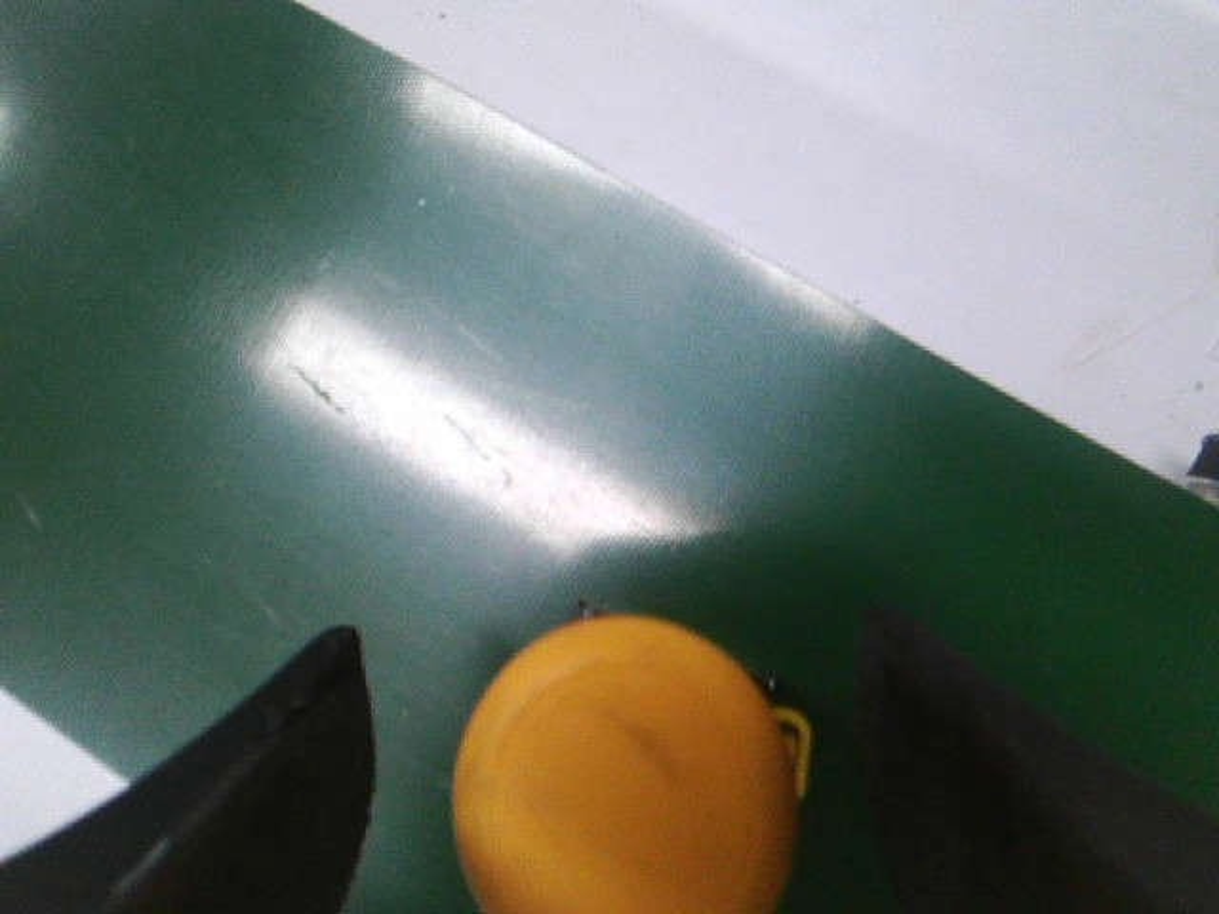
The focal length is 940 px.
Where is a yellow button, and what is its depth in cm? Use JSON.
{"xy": [623, 775], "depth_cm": 10.5}
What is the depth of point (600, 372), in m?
0.185
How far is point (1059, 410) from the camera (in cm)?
24.7
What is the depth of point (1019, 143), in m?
0.261
